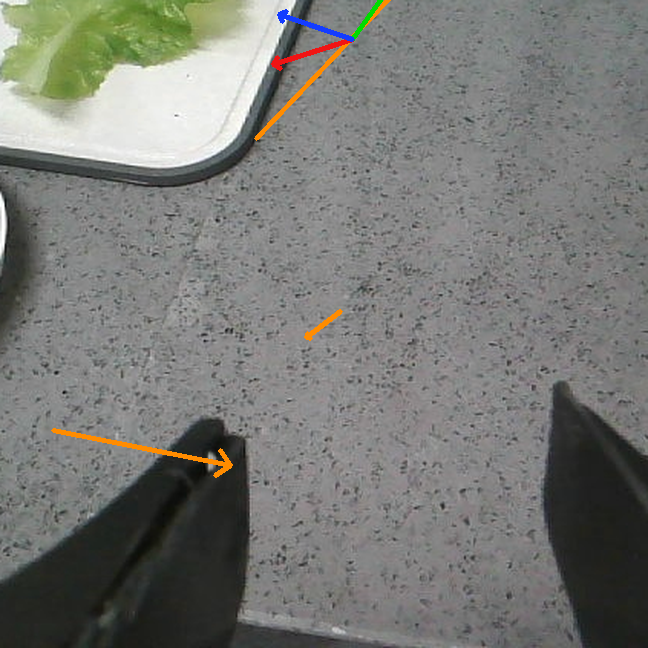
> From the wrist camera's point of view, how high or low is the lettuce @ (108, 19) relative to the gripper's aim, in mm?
I'd say 49 mm up.
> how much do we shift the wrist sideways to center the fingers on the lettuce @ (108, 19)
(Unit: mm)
I'd say 160 mm to the left.
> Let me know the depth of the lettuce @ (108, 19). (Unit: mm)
Its depth is about 434 mm.
